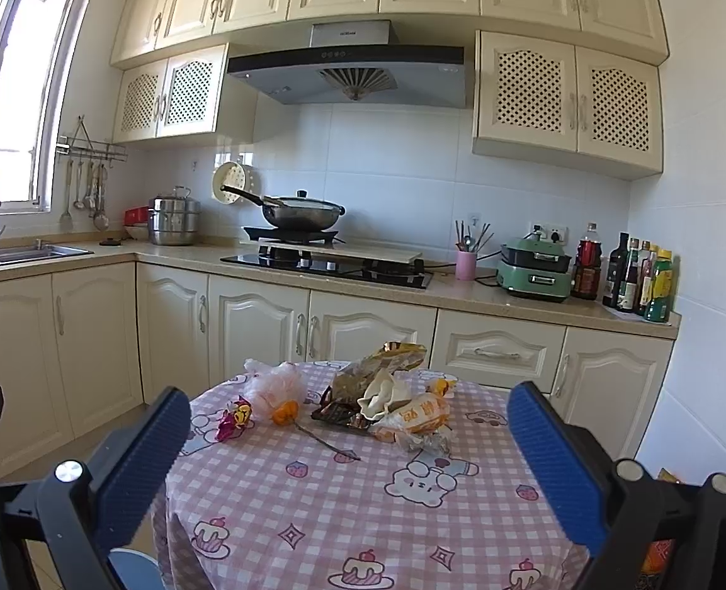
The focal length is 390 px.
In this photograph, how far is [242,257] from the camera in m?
1.48

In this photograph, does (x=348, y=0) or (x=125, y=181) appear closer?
(x=348, y=0)

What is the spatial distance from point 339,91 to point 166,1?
108.1cm

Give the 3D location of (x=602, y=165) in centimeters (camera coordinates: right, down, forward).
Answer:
(94.4, -49.3, 124.6)

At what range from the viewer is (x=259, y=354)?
52.05 inches

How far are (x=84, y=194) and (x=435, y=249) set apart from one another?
1.78 m

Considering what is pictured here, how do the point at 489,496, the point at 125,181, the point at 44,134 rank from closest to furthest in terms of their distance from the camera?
the point at 489,496, the point at 44,134, the point at 125,181

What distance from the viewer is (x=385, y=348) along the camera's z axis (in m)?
0.61

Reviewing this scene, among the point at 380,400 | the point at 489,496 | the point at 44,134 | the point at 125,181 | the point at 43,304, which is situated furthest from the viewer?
the point at 125,181

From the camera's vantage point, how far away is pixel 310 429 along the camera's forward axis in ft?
1.68

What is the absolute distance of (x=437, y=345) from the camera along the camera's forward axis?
1.15 m

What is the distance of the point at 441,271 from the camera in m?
1.62

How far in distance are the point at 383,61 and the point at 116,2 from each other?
166.8cm

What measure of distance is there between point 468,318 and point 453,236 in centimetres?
60.8

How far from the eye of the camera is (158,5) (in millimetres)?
1356

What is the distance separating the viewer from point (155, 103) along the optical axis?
157.6 cm

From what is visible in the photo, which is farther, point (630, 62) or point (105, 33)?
point (105, 33)

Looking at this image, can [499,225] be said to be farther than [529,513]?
Yes

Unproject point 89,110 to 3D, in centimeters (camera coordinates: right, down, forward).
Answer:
(-141.0, -94.2, 146.5)

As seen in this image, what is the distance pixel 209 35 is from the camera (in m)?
1.32

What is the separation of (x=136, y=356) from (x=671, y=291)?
82.59 inches

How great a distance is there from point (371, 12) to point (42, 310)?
157.1 cm

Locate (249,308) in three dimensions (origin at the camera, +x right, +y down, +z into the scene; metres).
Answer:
(-0.389, 0.047, 1.297)
